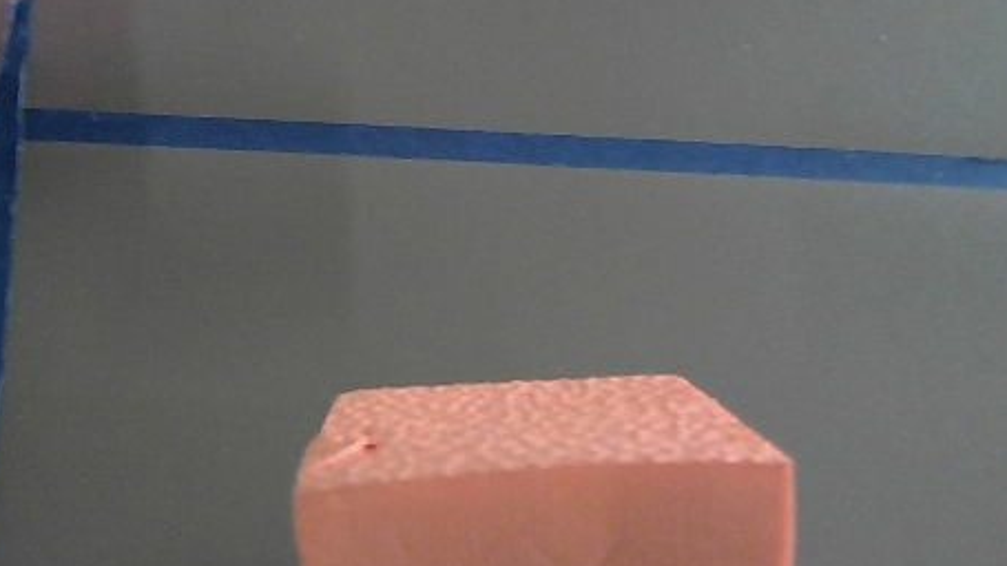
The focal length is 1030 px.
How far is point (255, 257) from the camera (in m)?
0.308
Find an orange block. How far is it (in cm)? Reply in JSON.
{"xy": [556, 520], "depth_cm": 11.9}
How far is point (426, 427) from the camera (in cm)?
13.2
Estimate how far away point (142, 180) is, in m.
0.309
